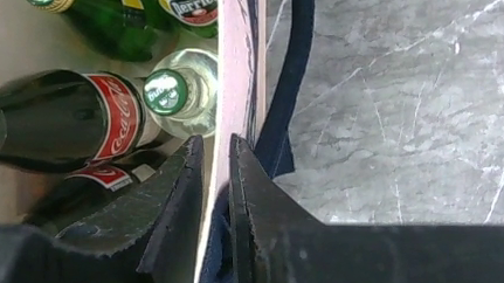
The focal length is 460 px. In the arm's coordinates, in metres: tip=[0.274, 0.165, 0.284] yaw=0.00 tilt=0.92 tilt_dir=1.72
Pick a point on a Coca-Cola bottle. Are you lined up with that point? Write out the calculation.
Coca-Cola bottle: pixel (54, 122)
Spot straight below the gripper: (286, 121)
Error right in the picture ≈ -0.102 m
Error up in the picture ≈ 0.004 m
Picture right, in the arm's axes = (cos(yaw), sin(yaw)) = (cos(0.00), sin(0.00)) = (1.000, 0.000)
Picture up, in the arm's axes = (-sin(yaw), cos(yaw)) = (0.000, 1.000)
Move = error right × picture right + error up × picture up = -0.102 × (1.000, 0.000) + 0.004 × (0.000, 1.000) = (-0.102, 0.004) m
Target = tip + move = (0.274, 0.165) + (-0.102, 0.004) = (0.172, 0.169) m
Length of the move = √((-0.102)² + 0.004²) = 0.102 m
Lined up (within 0.02 m)? 0.102 ≥ 0.02, so no
